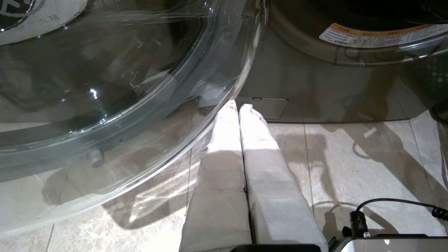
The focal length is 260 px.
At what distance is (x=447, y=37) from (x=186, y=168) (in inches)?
25.22

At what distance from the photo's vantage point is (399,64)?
1.852 ft

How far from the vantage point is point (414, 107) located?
752 millimetres

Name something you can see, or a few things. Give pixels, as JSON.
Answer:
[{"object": "glass door", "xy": [76, 83]}]

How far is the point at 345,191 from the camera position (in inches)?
28.62

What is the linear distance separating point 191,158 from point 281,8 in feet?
1.47

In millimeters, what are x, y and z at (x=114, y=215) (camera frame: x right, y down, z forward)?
(-284, 231, 670)

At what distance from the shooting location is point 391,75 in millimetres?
597

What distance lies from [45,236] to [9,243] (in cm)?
8.9

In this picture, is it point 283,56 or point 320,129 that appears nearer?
point 283,56

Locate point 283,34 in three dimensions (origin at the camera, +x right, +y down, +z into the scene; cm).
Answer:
(10.7, -16.7, 49.2)

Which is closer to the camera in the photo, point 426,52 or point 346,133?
point 426,52

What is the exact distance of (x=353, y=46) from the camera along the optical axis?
54.6cm

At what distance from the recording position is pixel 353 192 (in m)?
0.73

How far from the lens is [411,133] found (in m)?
0.81

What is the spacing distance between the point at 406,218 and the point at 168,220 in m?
0.62

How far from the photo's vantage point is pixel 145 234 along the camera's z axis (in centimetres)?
65.4

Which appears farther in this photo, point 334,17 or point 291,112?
point 291,112
